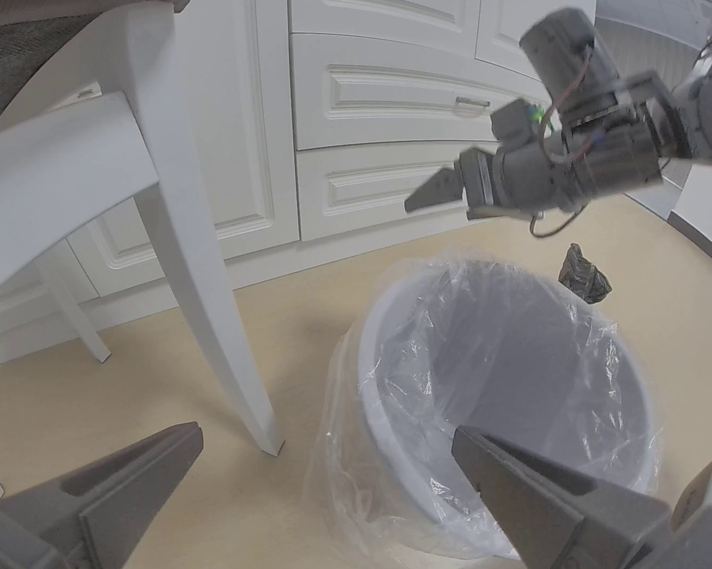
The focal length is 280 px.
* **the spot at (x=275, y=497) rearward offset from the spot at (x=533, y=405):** 1.5 inches
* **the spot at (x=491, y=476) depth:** 2.6 inches
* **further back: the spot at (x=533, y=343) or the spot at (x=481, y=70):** the spot at (x=481, y=70)
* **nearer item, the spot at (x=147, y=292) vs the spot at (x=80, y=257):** the spot at (x=80, y=257)
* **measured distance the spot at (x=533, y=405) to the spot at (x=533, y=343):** 2.4 inches
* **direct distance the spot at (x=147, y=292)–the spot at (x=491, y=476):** 22.4 inches
